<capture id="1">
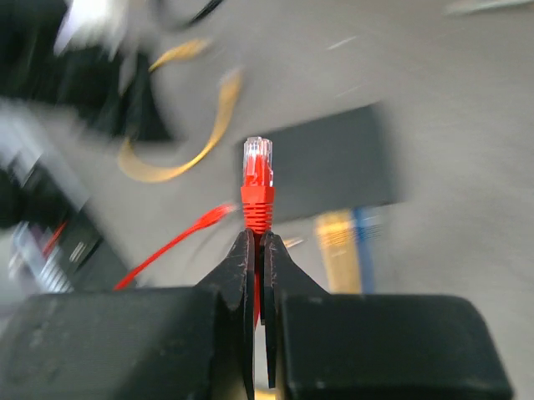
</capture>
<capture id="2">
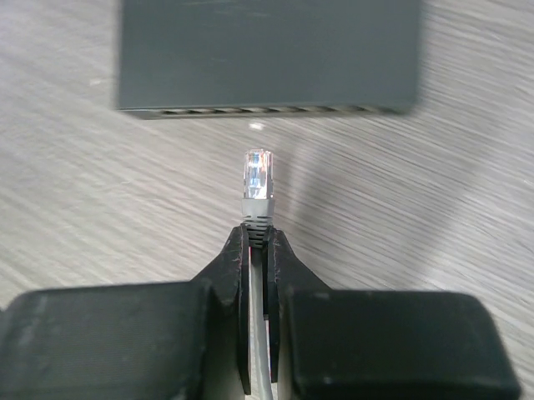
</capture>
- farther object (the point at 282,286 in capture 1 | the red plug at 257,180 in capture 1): the red plug at 257,180 in capture 1
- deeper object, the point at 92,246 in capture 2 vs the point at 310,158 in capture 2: the point at 92,246 in capture 2
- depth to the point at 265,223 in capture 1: 5.6 inches
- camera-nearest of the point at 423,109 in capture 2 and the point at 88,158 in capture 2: the point at 423,109 in capture 2
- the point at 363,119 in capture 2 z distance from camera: 6.8 inches
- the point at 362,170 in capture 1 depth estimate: 12.4 inches
